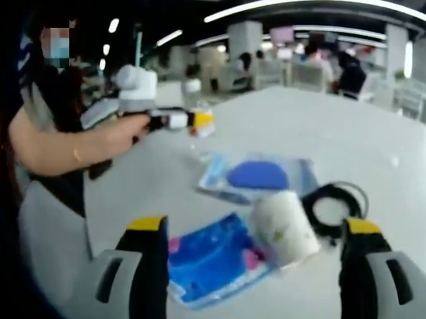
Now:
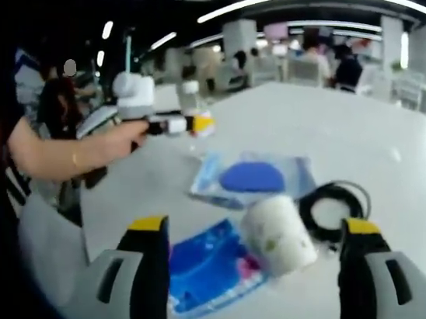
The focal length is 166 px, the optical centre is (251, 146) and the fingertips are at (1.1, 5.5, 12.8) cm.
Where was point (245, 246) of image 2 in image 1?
[251, 238]
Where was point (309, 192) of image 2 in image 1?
[311, 191]
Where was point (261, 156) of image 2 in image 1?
[267, 156]
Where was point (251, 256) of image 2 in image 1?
[257, 247]
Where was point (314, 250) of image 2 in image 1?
[317, 242]
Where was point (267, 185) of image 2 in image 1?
[272, 183]
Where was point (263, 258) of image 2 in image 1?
[270, 248]
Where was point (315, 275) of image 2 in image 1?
[317, 266]
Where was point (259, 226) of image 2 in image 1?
[267, 218]
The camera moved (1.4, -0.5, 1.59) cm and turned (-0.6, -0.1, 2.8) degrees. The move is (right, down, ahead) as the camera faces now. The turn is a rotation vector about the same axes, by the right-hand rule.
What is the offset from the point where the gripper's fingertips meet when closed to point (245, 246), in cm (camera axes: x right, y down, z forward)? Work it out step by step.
Match in image 1: (251, 238)
Lens distortion: too large to triangulate
Depth by eye ≈ 16.9 cm
Right of the camera ≈ -0.7 cm
Down from the camera ≈ 11.8 cm
From the fingertips = (right, down, depth) − fingertips = (-0.7, 11.8, 16.9) − (1.1, 5.5, 12.8) = (-1.8, 6.3, 4.1) cm
Between the fingers? no
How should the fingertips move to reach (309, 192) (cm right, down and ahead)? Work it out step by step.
Match in image 1: (311, 191)
Lens distortion: small
With the camera's turn undone = (311, 191) rotated by (0.6, 0.1, -2.8) degrees = (313, 186)
Disparity in y = 186 − 192 = -6 px, too small to triangulate
Depth by eye ≈ 23.6 cm
Right of the camera ≈ 8.9 cm
Down from the camera ≈ 7.0 cm
From the fingertips = (right, down, depth) − fingertips = (8.9, 7.0, 23.6) − (1.1, 5.5, 12.8) = (7.8, 1.5, 10.8) cm
Between the fingers? no
